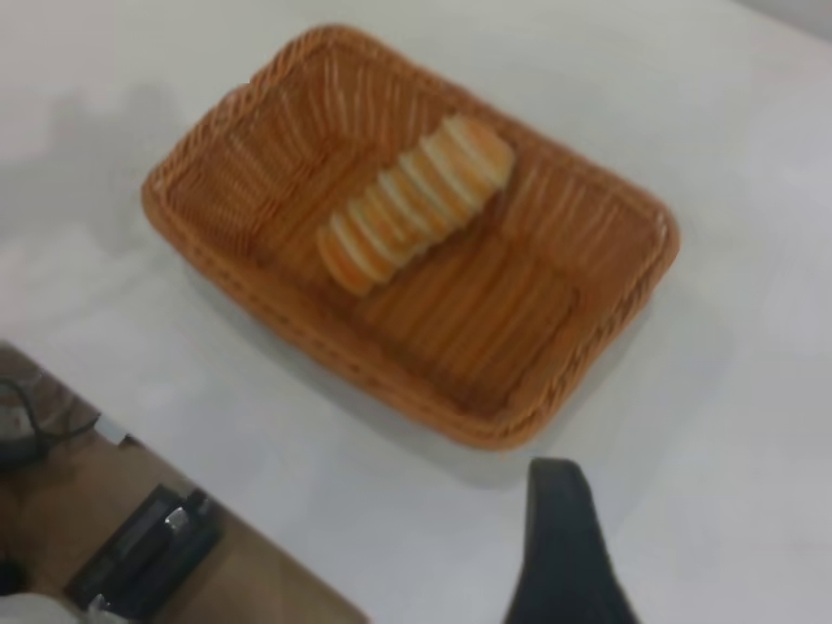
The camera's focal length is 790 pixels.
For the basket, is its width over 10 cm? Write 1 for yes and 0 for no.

1

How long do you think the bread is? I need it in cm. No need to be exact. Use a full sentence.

Physically, the bread is about 14 cm in length.

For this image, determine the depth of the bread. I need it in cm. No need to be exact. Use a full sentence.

The camera sees the bread at a depth of 50 cm.

